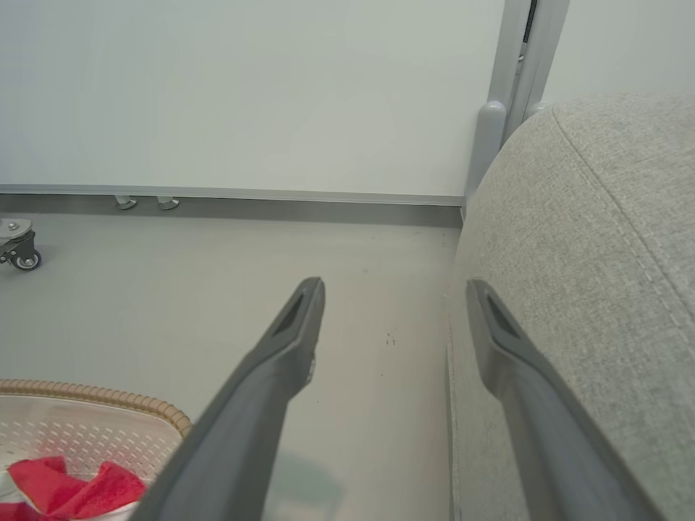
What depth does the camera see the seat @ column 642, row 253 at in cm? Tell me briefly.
12.2 centimeters, roughly.
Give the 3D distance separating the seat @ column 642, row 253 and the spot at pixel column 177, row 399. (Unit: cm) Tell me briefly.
My estimate is 47.7 centimeters.
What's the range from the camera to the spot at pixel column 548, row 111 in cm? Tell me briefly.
Maybe 23.9 centimeters.
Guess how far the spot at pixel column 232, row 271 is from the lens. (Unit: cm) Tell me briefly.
Somewhere near 59.4 centimeters.
